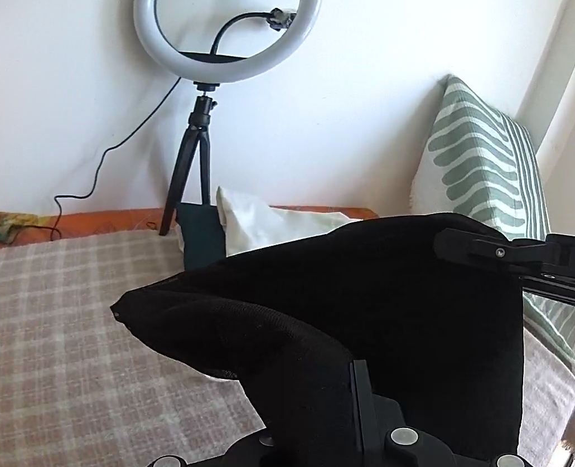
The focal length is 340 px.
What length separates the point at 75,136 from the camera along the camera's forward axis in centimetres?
42.1

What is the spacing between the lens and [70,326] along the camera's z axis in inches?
11.53

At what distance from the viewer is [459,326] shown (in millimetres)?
145

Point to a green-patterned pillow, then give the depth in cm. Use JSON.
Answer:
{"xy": [484, 156], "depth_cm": 69.5}

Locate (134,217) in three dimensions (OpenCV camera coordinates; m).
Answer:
(-0.246, -0.031, 0.514)

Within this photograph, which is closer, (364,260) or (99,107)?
(364,260)

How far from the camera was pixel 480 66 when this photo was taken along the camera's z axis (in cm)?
75.0

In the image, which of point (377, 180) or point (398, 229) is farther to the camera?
point (377, 180)

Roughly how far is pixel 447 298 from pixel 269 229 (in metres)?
0.307

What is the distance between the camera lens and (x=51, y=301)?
0.312 m

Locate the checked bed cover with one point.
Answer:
[10, 357]

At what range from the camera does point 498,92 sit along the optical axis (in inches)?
33.46

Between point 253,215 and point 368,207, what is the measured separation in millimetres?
484

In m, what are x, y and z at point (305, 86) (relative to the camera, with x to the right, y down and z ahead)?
(0.025, -0.266, 0.579)

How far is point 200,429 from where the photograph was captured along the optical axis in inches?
9.42

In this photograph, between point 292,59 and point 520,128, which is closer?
point 292,59

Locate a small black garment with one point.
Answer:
(372, 312)

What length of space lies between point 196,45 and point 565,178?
4.701ft

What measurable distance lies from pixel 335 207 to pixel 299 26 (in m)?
0.464

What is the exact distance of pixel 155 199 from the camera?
0.553m
